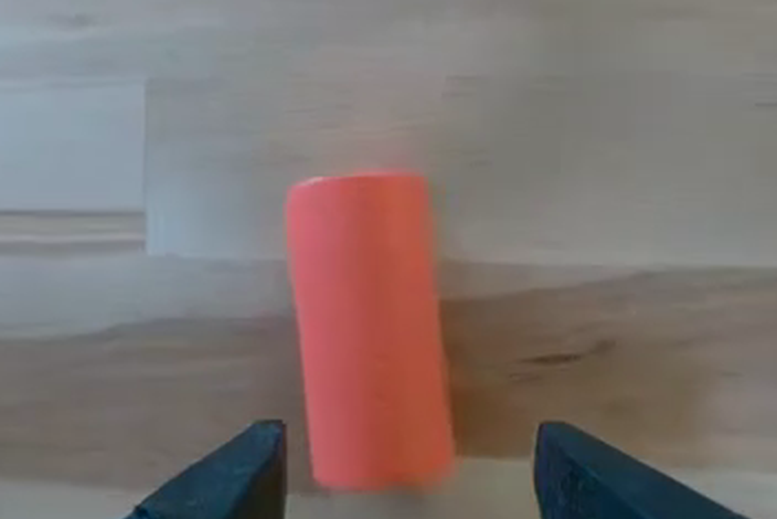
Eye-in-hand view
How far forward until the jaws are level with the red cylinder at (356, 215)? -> approx. 0.042 metres
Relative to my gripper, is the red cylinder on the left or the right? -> left
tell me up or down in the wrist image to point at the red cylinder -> up
